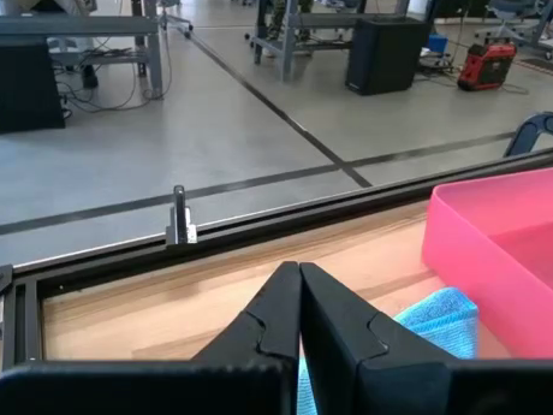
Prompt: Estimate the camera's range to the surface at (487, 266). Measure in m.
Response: 0.292 metres.

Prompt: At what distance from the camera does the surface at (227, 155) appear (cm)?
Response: 227.4 centimetres.

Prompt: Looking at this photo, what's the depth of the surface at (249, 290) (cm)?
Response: 30.7 centimetres.

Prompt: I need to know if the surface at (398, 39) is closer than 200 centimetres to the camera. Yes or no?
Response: No.

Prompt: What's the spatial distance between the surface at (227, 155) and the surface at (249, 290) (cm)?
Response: 201.8 centimetres.

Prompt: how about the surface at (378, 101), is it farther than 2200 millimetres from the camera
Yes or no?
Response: Yes.

